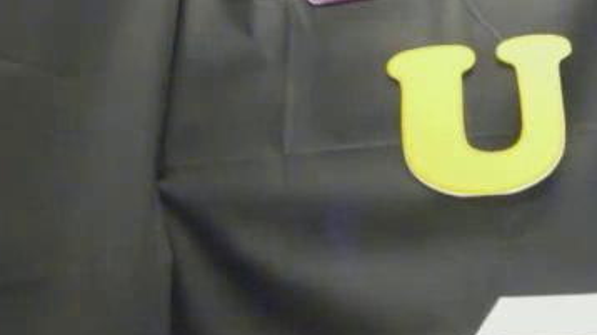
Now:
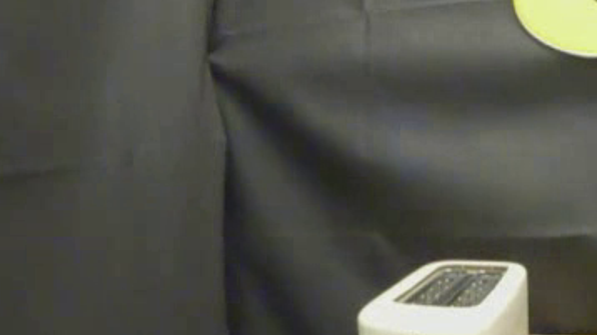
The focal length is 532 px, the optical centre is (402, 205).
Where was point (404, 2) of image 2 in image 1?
[315, 143]
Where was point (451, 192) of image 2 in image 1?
[349, 304]
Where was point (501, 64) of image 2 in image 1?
[393, 200]
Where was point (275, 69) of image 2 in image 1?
[211, 196]
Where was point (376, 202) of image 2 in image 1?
[292, 312]
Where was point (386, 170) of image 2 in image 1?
[298, 285]
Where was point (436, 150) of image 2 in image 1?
[337, 270]
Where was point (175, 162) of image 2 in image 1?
[130, 273]
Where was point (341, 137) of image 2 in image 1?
[262, 256]
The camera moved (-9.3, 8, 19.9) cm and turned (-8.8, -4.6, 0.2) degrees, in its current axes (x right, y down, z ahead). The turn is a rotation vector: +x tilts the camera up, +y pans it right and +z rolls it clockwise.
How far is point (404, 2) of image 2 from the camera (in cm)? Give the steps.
Match in image 1: (315, 143)
Lens distortion: too large to triangulate
Depth by eye ≈ 80.6 cm
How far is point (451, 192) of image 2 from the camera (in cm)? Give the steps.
Match in image 1: (349, 304)
Lens distortion: too large to triangulate
Depth by eye ≈ 80.5 cm
